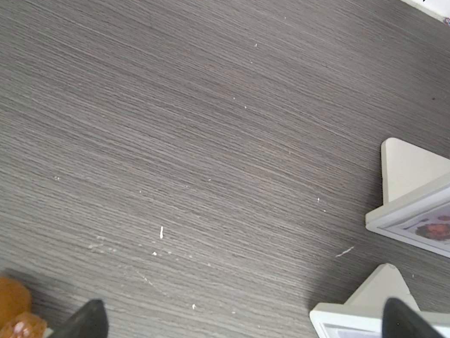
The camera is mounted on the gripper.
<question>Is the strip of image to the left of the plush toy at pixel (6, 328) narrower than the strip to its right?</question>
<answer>yes</answer>
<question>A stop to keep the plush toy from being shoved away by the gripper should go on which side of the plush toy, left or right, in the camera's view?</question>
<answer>left</answer>
